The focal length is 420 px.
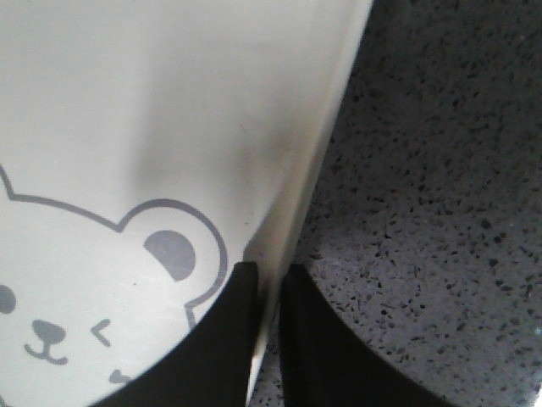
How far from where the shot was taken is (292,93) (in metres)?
0.128

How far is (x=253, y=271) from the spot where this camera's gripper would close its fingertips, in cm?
1.4

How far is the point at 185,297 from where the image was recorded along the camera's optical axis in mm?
140

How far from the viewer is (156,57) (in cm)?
12.9

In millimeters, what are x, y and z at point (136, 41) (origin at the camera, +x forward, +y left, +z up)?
(129, 40, 45)

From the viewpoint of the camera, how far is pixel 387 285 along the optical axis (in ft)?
0.464

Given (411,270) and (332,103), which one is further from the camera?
(411,270)

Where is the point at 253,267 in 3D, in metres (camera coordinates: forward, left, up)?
(0.113, 0.004, -0.021)

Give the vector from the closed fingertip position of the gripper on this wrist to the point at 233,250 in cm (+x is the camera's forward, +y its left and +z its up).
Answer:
(1.5, 1.2, 1.0)

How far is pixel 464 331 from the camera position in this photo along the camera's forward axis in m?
0.142

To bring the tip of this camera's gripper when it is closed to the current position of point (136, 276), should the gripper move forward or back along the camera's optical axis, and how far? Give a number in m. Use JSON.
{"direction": "forward", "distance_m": 0.020}

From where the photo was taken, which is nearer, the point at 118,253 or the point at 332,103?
the point at 332,103

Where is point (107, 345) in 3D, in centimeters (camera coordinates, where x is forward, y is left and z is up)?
(14.6, 5.6, -5.4)

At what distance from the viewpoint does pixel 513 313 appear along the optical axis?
139 mm

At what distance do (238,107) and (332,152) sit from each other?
3.3 centimetres

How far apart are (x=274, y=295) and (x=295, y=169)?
3.7cm

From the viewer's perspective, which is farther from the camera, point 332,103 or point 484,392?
point 484,392

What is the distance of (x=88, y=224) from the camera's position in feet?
0.456

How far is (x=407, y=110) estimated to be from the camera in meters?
0.130

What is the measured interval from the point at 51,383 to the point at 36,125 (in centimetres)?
9.2

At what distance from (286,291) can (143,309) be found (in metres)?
0.062

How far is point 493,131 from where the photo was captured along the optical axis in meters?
0.128

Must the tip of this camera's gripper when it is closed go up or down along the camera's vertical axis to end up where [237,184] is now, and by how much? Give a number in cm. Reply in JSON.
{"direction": "up", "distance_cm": 3.1}

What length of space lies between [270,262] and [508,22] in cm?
9.8

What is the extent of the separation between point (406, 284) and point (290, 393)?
0.185 ft
